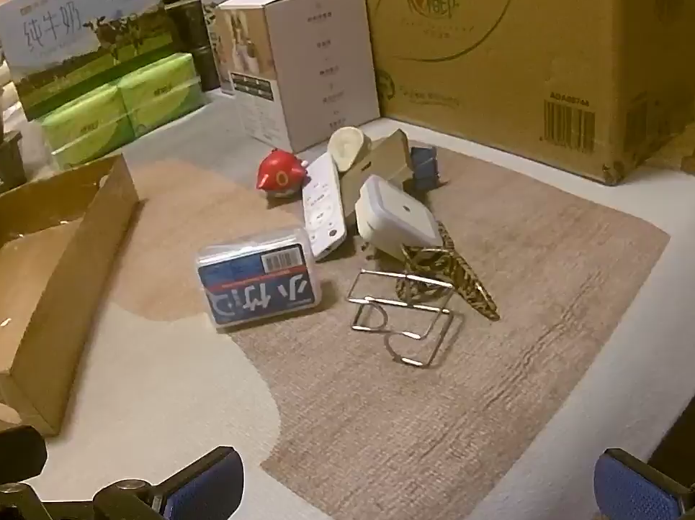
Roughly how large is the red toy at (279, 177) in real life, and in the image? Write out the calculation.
Real span ≈ 4.6 cm
Edge pixels: (271, 197), (290, 153)
Apparent span = √((290 − 271)² + (197 − 153)²) = 48 px
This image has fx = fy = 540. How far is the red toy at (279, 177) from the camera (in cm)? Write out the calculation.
Distance = focal length × real span ÷ apparent span = 540 × 4.6 ÷ 48 = 51.8 cm
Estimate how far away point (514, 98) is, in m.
0.49
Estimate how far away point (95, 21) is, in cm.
61.5
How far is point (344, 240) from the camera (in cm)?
41.6
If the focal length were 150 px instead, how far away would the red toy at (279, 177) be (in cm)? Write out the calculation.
Distance = focal length × real span ÷ apparent span = 150 × 4.6 ÷ 48 = 14.4 cm
